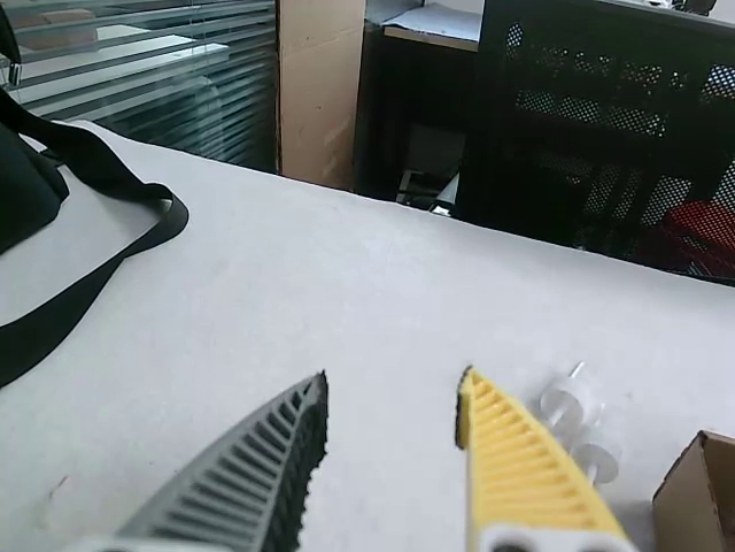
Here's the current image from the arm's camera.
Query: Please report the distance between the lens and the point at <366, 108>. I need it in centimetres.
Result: 155 centimetres
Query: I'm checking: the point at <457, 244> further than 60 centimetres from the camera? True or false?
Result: False
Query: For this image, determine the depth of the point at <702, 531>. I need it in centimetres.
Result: 20 centimetres
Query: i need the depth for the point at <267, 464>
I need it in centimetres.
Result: 9 centimetres
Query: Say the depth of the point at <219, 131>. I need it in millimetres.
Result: 1007 millimetres
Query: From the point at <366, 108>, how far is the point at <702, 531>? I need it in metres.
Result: 1.48 metres
